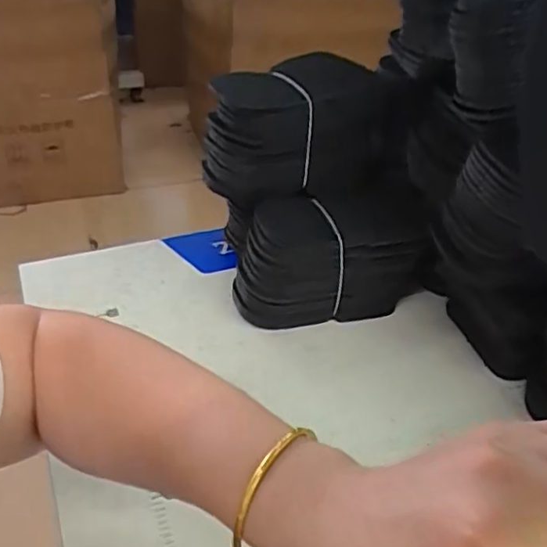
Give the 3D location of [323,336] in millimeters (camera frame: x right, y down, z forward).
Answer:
(46, 58, 549)

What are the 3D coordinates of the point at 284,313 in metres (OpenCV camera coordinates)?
(0.010, 0.036, 0.529)

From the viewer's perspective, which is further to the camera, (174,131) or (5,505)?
(174,131)

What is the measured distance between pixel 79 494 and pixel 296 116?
1.068 ft

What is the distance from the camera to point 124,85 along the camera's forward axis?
2.62 meters

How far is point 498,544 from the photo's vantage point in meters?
0.16

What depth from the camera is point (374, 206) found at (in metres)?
0.54

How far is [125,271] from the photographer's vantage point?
60.1cm

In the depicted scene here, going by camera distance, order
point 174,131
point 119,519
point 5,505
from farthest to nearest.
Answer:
point 174,131 > point 5,505 > point 119,519

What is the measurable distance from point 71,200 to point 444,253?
6.050 feet

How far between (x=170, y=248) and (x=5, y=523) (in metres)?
0.82

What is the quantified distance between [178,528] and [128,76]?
2528mm

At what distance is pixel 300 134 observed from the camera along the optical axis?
1.634 ft

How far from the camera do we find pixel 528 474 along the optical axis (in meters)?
0.17

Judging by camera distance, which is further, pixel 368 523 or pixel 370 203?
pixel 370 203

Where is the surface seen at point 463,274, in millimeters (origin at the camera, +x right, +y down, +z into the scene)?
(150, 1, 467)

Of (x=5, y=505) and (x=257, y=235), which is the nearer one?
(x=257, y=235)

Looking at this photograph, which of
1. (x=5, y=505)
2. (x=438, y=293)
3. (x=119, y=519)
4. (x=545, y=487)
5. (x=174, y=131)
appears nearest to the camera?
(x=545, y=487)

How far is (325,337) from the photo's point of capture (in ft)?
1.80

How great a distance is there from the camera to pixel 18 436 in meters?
0.31

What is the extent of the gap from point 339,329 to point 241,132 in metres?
0.20

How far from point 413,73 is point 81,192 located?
5.760 feet

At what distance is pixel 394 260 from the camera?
52.4 cm
